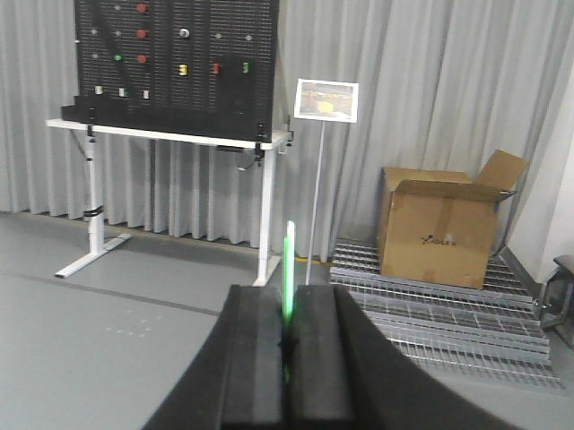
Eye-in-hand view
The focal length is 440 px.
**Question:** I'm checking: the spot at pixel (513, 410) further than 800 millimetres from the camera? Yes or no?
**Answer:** Yes.

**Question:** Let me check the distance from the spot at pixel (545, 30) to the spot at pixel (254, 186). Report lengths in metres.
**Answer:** It comes to 1.610 metres.

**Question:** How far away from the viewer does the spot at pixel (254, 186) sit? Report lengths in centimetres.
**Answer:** Close to 250.9 centimetres.

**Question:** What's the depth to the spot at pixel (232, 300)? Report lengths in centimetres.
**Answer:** Roughly 10.7 centimetres.

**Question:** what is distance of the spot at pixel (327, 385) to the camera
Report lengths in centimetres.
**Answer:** That's 8.2 centimetres.

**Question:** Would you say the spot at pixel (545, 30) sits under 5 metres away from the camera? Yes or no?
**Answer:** Yes.

